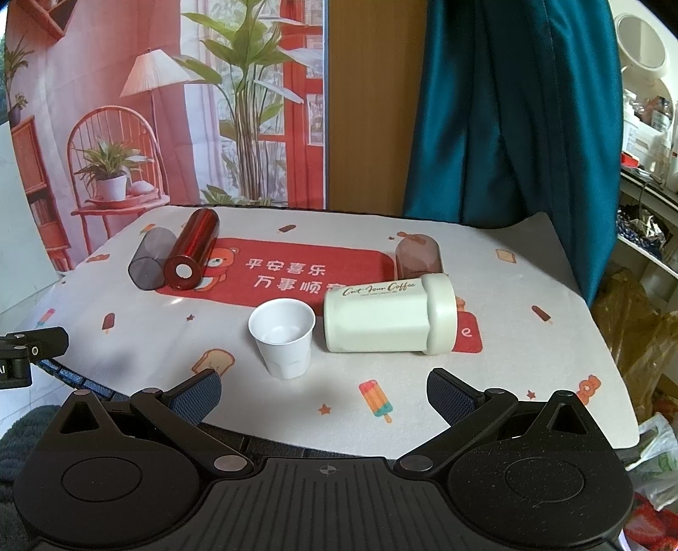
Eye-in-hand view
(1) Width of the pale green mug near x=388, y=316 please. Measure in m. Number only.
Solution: 0.074
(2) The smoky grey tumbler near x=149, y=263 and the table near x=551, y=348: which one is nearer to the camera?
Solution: table
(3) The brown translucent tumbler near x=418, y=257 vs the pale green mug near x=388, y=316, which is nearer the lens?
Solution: pale green mug
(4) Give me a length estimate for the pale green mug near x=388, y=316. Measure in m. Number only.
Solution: 0.133
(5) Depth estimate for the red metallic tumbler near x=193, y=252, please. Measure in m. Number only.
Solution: 0.435
